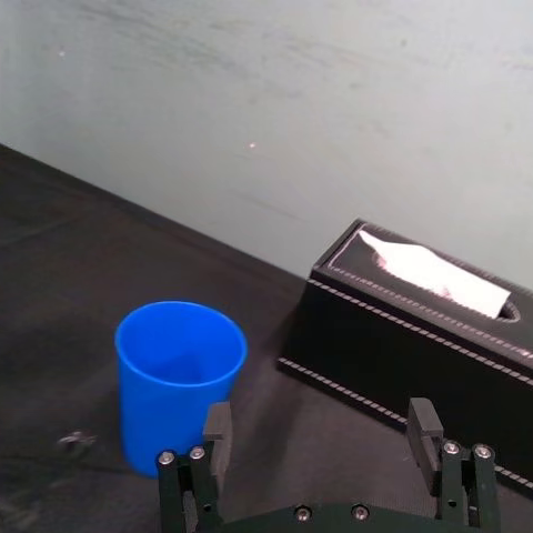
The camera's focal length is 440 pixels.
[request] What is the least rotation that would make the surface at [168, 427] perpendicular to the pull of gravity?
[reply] 85°
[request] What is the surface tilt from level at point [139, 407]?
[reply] 83°
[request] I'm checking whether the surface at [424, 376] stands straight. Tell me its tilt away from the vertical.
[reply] 1°
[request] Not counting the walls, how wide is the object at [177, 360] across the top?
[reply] 6.1 cm
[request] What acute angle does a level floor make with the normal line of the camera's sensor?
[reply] 29°
